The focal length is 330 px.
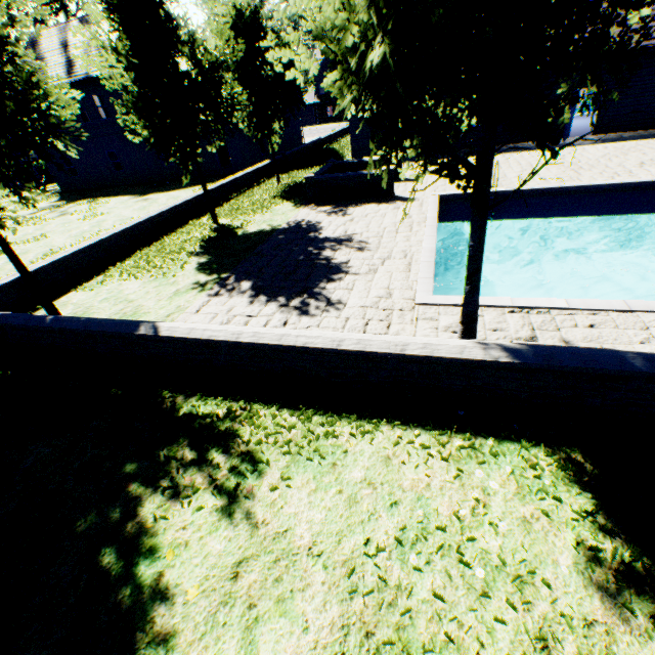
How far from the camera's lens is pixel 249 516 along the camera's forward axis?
3.43m

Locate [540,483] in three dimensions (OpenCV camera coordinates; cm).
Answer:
(215, 157, 330)

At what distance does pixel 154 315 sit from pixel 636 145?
66.8ft

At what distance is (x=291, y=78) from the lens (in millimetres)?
3424

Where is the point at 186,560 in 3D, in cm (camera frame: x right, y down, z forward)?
(-136, 225, 316)

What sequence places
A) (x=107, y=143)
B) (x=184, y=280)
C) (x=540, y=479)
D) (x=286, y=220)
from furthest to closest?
(x=107, y=143)
(x=286, y=220)
(x=184, y=280)
(x=540, y=479)

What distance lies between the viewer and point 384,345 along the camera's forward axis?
13.6 ft

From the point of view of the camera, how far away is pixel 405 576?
282cm

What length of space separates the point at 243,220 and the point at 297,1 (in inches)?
419

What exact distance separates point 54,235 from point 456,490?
19.4 meters

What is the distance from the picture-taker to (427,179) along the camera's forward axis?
47.6ft

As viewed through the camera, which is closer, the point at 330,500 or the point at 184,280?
the point at 330,500

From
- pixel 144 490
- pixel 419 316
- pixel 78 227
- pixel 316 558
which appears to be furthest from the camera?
pixel 78 227

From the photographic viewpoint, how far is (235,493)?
3.65 metres

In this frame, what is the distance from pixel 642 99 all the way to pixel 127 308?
24.5 meters

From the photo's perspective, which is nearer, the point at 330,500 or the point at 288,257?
the point at 330,500

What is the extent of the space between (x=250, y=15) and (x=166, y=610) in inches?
760

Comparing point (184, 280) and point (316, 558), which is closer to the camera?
point (316, 558)

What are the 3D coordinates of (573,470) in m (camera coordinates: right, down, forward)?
(2.50, 1.45, 3.33)

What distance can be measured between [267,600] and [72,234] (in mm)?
17809

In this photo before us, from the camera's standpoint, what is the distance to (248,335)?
15.6 ft

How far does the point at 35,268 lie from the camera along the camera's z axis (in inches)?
350

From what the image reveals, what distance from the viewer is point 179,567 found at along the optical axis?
3119 mm
